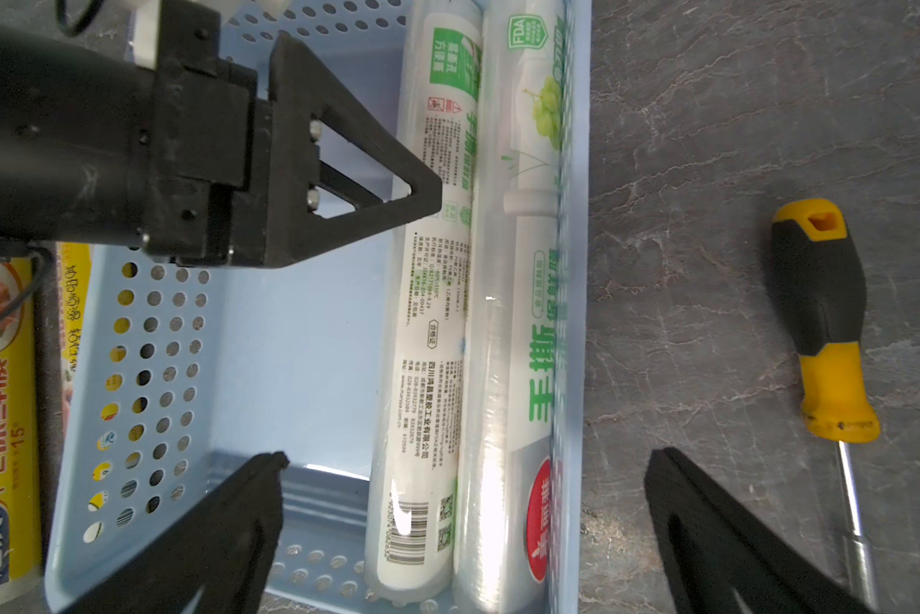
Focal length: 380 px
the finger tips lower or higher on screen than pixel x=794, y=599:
higher
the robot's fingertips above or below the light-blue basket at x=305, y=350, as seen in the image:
below
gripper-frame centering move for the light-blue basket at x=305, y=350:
11.1 cm to the left, then 7.5 cm down
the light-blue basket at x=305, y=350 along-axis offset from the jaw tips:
14.7 cm
